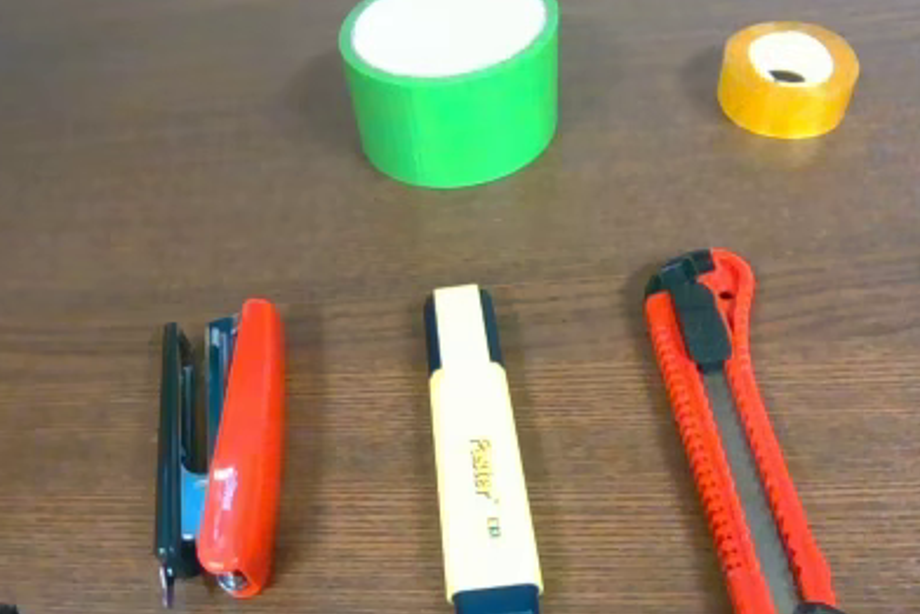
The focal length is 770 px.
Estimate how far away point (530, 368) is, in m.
0.259
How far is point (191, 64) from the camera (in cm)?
41.5
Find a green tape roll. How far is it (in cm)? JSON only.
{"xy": [450, 36], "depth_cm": 30.0}
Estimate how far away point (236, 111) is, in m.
0.379
